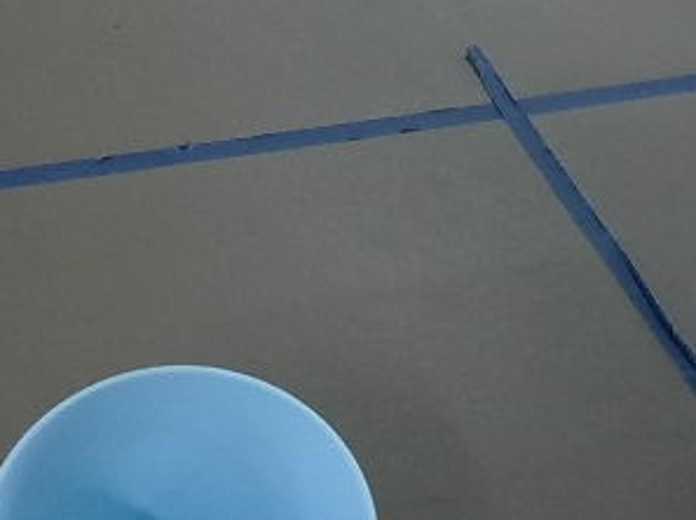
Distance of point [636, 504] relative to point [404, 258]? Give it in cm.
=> 11.2 centimeters.
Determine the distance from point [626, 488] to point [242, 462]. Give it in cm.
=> 13.4 centimeters.
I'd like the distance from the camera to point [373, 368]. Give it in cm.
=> 34.8 centimeters.
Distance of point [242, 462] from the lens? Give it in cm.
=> 25.5 centimeters.
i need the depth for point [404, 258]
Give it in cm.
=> 38.2 centimeters.
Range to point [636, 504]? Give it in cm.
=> 32.8 centimeters.
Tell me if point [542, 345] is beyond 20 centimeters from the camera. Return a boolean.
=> True
